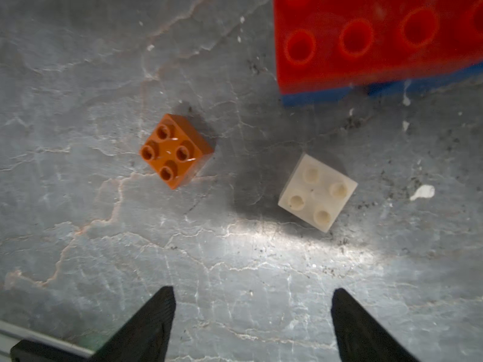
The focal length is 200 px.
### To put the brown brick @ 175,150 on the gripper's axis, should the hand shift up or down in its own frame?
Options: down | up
up

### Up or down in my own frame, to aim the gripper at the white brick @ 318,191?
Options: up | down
up

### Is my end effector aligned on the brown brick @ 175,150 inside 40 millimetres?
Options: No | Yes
No

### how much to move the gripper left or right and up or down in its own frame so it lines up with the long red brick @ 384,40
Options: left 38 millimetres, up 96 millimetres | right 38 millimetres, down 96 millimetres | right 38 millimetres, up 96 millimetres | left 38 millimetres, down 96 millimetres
right 38 millimetres, up 96 millimetres

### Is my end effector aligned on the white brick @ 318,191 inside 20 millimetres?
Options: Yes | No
No

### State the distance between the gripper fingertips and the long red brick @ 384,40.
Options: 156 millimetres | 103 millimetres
103 millimetres

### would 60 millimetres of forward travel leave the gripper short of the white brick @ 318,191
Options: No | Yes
No

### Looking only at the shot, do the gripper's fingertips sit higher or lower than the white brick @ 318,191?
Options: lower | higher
lower

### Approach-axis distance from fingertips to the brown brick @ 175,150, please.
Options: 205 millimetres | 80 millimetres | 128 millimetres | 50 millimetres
50 millimetres

